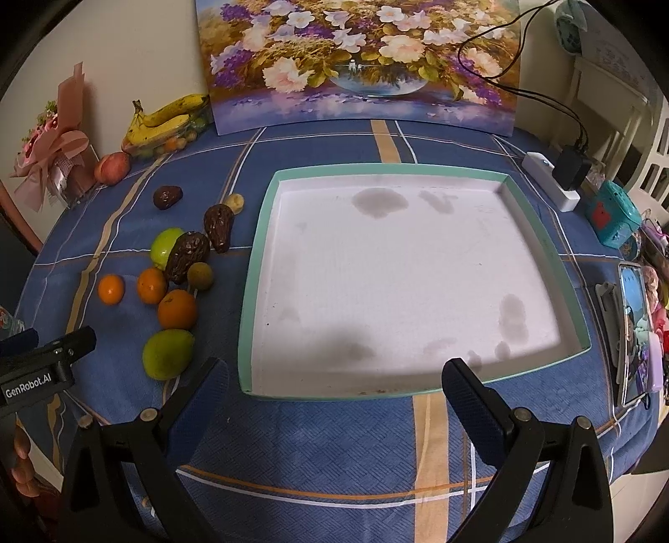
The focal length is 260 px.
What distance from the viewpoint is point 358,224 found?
0.25 meters

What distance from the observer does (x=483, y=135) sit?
363 millimetres

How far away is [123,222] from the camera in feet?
0.98

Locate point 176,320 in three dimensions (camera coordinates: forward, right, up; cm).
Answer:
(18.4, -13.0, -2.8)

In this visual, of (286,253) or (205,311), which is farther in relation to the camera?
(286,253)

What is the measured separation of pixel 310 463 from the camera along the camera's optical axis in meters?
0.15

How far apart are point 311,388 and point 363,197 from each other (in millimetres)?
203

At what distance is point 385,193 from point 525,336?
8.25 inches

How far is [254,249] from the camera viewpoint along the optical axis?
20.9cm

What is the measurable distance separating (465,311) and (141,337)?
30.6 centimetres

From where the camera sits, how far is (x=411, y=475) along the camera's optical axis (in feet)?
0.45

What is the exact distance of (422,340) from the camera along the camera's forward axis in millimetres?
188

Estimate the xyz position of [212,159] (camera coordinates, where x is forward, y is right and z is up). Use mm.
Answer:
(350, -198, 209)

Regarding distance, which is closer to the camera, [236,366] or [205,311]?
[236,366]

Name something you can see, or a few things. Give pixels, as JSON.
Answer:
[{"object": "flower painting", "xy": [360, 63]}, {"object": "power strip", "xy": [552, 184]}]

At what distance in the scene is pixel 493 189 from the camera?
0.27 m

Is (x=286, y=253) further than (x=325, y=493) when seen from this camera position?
Yes

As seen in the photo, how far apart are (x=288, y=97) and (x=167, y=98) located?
0.32 metres
